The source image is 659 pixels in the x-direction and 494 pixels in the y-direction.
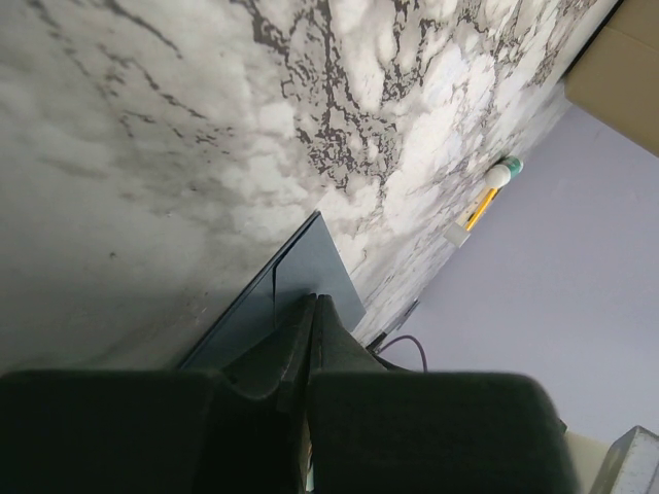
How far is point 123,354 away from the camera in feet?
0.245

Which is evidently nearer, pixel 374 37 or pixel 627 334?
pixel 374 37

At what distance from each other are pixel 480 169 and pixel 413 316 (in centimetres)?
68.6

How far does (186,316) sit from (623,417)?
3.269 ft

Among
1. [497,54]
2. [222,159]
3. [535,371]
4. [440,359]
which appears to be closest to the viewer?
[222,159]

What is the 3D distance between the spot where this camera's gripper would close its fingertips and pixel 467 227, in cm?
47.1

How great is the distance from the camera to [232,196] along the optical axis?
0.069 meters

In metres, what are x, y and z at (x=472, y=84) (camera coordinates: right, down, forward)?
(0.048, -0.058, 0.139)

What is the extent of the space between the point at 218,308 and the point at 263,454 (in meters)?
0.045

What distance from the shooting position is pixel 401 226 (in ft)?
0.683

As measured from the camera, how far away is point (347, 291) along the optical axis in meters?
0.202

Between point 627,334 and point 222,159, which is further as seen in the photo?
point 627,334

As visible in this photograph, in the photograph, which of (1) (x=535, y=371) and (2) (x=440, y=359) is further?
(2) (x=440, y=359)

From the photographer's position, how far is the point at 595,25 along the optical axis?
286mm

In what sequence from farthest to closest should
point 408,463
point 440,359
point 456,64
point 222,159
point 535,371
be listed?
point 440,359 > point 535,371 > point 456,64 > point 222,159 > point 408,463

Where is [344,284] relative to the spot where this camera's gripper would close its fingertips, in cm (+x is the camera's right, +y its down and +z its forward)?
(1.2, -0.4, 3.6)

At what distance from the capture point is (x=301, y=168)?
82mm

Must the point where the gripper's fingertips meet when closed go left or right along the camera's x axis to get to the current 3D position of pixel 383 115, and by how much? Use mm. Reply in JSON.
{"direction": "right", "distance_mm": 19}

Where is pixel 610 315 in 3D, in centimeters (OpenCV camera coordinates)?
(54.6, 12.5, 78.7)

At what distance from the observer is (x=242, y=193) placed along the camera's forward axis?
0.232ft

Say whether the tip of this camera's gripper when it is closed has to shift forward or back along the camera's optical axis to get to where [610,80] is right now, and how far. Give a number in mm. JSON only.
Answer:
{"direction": "forward", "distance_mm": 155}

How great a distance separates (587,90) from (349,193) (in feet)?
0.994

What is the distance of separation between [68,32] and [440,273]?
916 millimetres

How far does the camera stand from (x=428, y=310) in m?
0.937

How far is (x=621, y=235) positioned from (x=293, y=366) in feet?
2.885

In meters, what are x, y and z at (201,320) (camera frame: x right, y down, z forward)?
(-0.030, 0.016, 0.092)

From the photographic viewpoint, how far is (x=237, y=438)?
0.046 m
